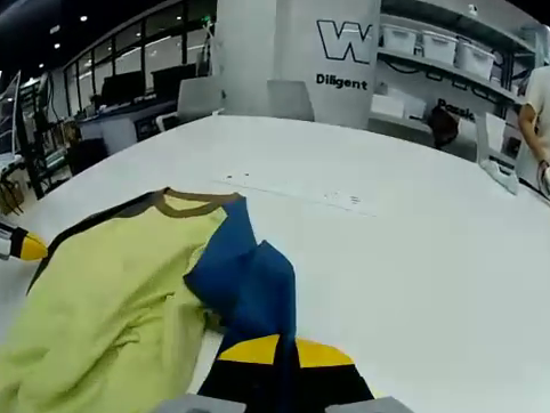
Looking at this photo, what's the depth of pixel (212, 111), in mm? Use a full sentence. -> The range from the camera to pixel (212, 111) is 2083 mm.
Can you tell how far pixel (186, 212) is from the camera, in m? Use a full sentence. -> Pixel (186, 212) lies at roughly 0.327 m from the camera.
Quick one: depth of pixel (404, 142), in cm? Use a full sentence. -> Pixel (404, 142) sits 77.6 cm from the camera.
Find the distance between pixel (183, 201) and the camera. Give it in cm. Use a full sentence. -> In camera coordinates, pixel (183, 201) has a depth of 35.5 cm.
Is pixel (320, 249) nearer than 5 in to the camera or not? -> no
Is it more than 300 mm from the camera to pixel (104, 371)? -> no
